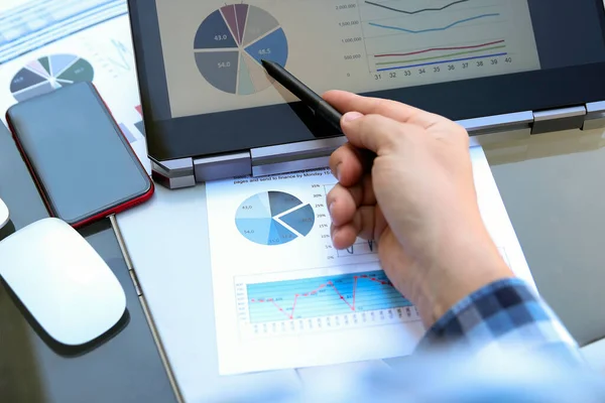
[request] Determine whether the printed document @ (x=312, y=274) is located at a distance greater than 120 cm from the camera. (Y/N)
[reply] N
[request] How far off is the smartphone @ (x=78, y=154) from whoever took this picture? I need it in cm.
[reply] 64.1 cm
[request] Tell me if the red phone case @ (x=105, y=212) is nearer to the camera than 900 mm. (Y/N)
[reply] Y
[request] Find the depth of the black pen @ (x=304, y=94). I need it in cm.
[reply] 63.3 cm
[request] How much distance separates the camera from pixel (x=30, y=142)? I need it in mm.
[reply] 648 mm
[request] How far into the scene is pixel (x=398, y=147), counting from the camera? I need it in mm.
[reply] 579 mm
